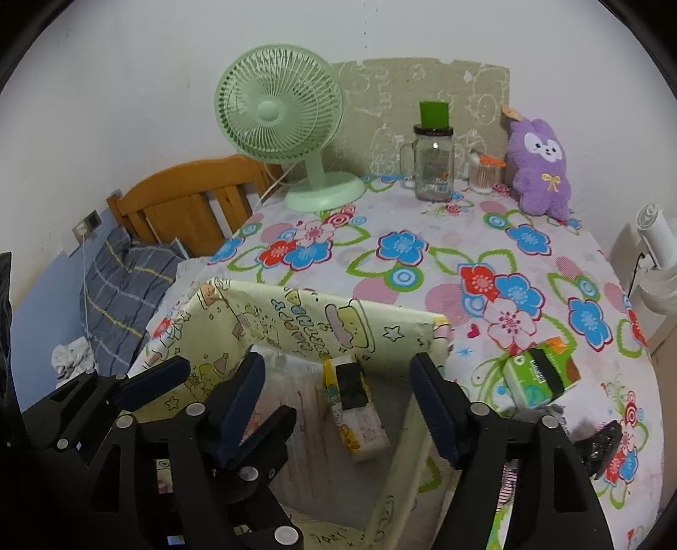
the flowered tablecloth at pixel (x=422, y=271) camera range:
317 millimetres
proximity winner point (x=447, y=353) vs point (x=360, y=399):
point (x=447, y=353)
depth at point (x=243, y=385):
89 millimetres
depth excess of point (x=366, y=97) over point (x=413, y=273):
129 millimetres
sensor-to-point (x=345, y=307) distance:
168 millimetres
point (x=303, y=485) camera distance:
158 millimetres
